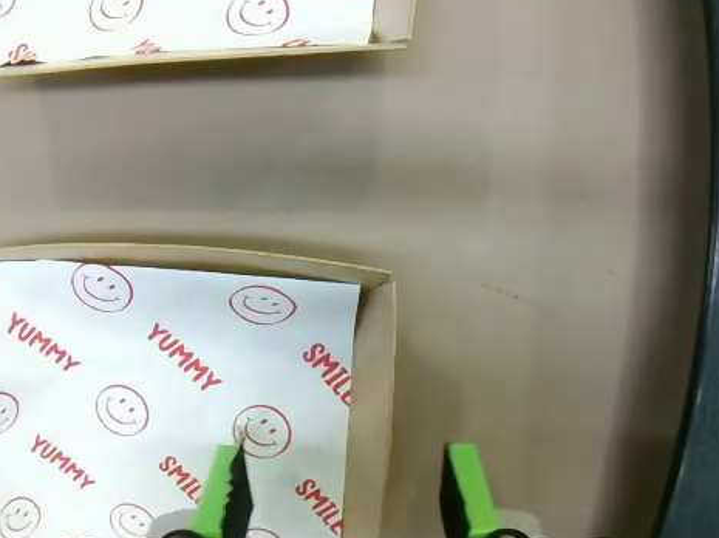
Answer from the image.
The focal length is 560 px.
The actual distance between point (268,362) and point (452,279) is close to 2 in.
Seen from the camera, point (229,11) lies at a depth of 6 in.
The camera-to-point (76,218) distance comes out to 6 in.
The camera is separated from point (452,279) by 6 in.
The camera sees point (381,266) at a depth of 6 in.
